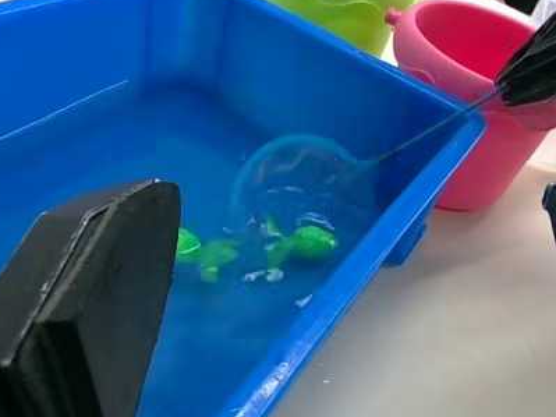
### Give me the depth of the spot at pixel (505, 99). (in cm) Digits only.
25.3

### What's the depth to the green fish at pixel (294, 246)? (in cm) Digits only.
25.6

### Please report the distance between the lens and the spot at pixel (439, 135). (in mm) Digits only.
261

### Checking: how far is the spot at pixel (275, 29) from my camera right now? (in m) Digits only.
0.309

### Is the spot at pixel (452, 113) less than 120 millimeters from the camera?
No.

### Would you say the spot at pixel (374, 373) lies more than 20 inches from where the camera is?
No.

